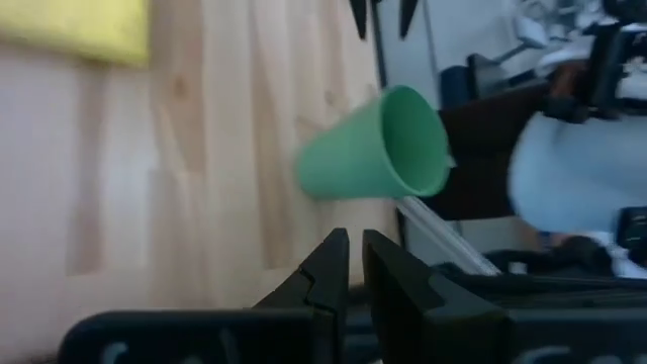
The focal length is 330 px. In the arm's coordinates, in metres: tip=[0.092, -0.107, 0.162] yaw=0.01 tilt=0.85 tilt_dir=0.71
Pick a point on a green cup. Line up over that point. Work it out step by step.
Green cup: at (378, 157)
Where the gripper would land: (181, 240)
Offset right in the picture ≈ 0.089 m
Offset up in the picture ≈ 0.055 m
Picture right, in the arm's axes = (cos(yaw), sin(yaw)) = (cos(0.01), sin(0.01)) = (1.000, 0.010)
Picture up, in the arm's axes = (-sin(yaw), cos(yaw)) = (-0.010, 1.000)
Move = offset right × picture right + offset up × picture up = 0.089 × (1.000, 0.010) + 0.055 × (-0.010, 1.000) = (0.088, 0.056) m
Target = tip + move = (0.092, -0.107) + (0.088, 0.056) = (0.180, -0.051) m
Distance to move = √(0.088² + 0.056²) = 0.104 m
Lined up before the move (within 0.02 m)? 0.104 ≥ 0.02, so no
